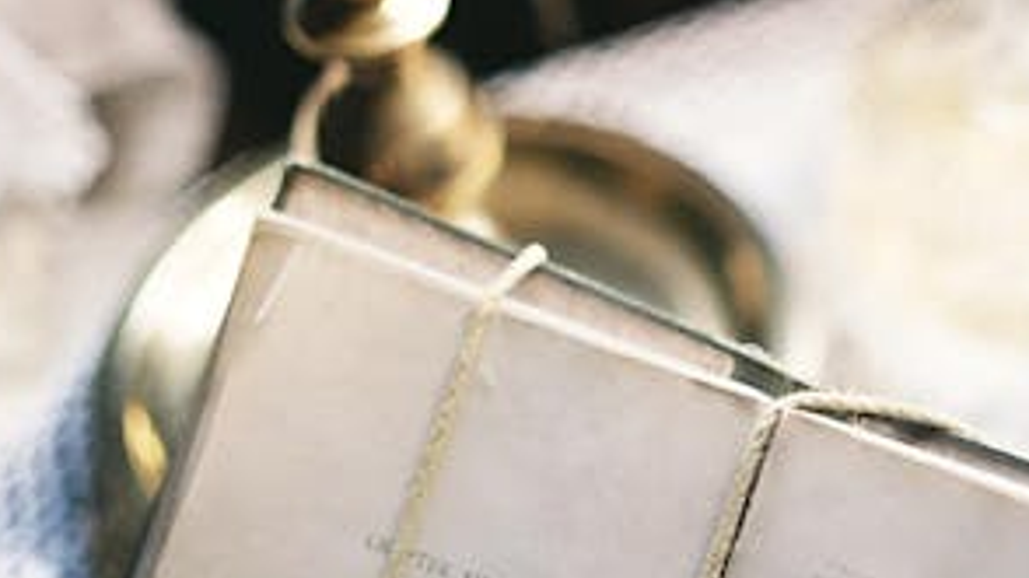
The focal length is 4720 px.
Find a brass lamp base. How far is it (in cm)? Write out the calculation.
Position in the image: (530, 194)
Edges: (96, 383), (740, 208)
Span in the image = √((740 - 96)² + (383 - 208)²) = 667 px
Physical span ≈ 16.3 cm
Distance = focal length × physical span / span in the image = 4720 × 16.3 / 667 = 115.3 cm
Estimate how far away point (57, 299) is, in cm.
133.3
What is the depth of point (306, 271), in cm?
97.6
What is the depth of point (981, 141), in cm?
115.1
